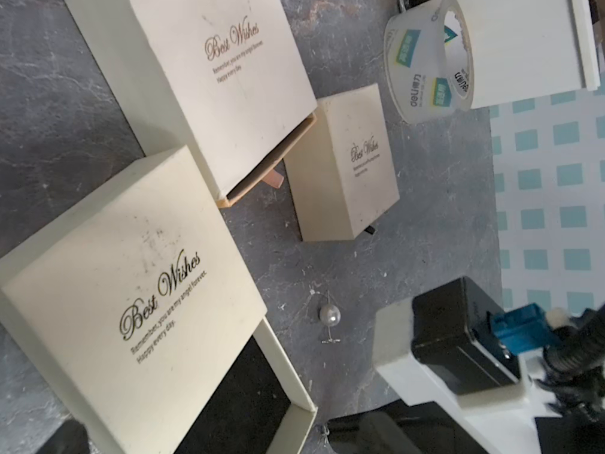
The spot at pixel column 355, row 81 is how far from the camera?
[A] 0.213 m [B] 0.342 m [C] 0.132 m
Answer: [B] 0.342 m
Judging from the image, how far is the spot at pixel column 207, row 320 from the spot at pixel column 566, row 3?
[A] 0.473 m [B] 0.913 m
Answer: [A] 0.473 m
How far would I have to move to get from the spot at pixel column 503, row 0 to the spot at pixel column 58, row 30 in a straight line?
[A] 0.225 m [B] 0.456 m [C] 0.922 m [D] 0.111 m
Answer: [B] 0.456 m
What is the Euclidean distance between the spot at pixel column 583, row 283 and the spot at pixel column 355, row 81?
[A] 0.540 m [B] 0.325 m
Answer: [A] 0.540 m
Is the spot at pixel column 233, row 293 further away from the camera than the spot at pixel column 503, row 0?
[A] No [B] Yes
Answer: [A] No
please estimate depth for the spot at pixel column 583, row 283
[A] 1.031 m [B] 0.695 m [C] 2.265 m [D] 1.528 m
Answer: [B] 0.695 m
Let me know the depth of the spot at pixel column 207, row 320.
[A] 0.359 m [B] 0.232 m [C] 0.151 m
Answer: [C] 0.151 m
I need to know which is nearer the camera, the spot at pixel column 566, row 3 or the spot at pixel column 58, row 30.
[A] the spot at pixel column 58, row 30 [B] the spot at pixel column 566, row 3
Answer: [A] the spot at pixel column 58, row 30
